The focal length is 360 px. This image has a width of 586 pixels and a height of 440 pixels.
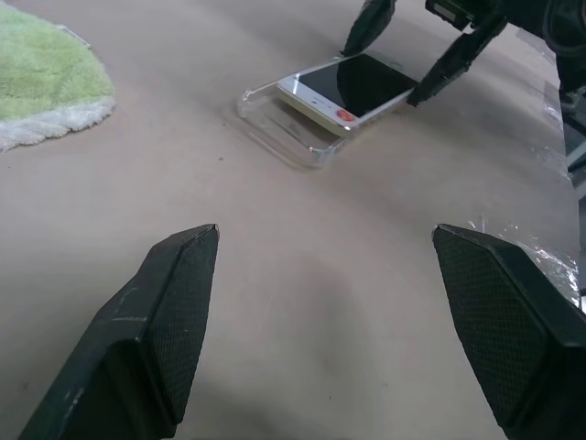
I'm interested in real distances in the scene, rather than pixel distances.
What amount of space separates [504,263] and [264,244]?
9.0cm

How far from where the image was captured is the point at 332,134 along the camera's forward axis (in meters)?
0.209

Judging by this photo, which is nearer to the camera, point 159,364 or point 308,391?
point 159,364

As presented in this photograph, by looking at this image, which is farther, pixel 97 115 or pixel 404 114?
pixel 404 114

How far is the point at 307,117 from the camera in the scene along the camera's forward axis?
0.695ft

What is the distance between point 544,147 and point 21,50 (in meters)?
0.334

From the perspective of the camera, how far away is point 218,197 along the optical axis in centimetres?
15.5

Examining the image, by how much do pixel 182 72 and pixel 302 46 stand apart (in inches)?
3.99

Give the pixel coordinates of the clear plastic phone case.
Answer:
(283, 128)

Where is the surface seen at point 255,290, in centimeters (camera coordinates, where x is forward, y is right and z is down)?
(12.9, -1.3, 2.4)

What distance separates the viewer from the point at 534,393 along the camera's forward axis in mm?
62

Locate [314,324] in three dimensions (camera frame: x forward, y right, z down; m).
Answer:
(0.126, 0.008, 0.036)

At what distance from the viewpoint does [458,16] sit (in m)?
0.244

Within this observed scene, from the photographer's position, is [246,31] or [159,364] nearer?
[159,364]

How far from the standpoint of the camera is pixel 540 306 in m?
0.061

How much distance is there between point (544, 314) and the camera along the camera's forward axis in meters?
0.060

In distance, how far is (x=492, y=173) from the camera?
0.228 m

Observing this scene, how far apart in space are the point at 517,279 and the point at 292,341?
0.241 ft
